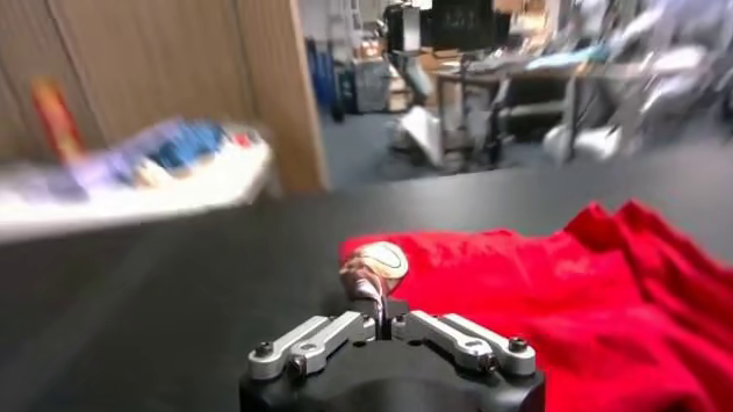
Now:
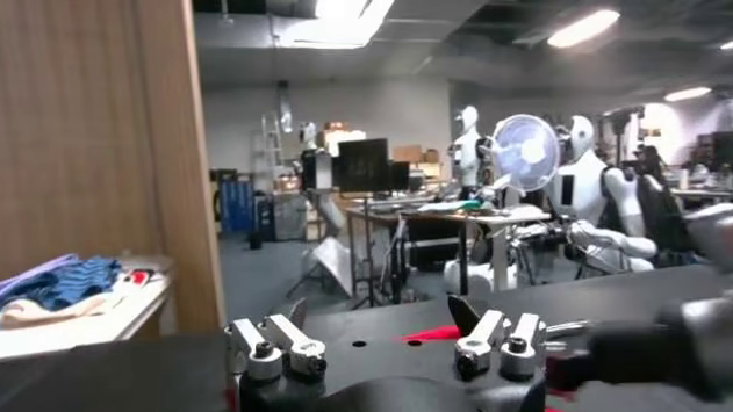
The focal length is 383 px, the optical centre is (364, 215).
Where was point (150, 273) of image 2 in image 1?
[251, 136]
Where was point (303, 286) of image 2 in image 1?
[391, 157]
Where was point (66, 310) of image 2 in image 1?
[182, 168]
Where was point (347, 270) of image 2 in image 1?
[435, 142]
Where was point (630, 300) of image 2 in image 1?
out of view
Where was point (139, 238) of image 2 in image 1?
[235, 104]
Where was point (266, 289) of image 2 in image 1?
[354, 161]
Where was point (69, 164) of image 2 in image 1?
[157, 26]
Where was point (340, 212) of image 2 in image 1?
[429, 78]
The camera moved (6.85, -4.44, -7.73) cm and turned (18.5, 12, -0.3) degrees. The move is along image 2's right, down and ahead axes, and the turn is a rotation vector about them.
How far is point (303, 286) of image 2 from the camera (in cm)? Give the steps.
Same point in image 1: (391, 157)
Lens distortion: small
Corrected for the turn = (391, 157) rotated by (-18.5, -12, 0.3) degrees = (310, 282)
Parallax in x = 310 - 303 = 7 px, too small to triangulate
Depth ≈ 367.1 cm
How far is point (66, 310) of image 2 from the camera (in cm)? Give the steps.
Same point in image 1: (182, 168)
Lens distortion: small
Corrected for the turn = (182, 168) rotated by (-18.5, -12, 0.3) degrees = (67, 294)
Parallax in y = 294 - 310 = -16 px
Pixels from centre = 294 - 215 = 79 px
Depth = (focal length × move down - pixels from centre × move ahead) / parallax = (383 × (-4.44) - 79 × (-7.73)) / (-16) = (-1700.52 - (-610.67)) / (-16) = -1089.85 / (-16) = 68.1 cm
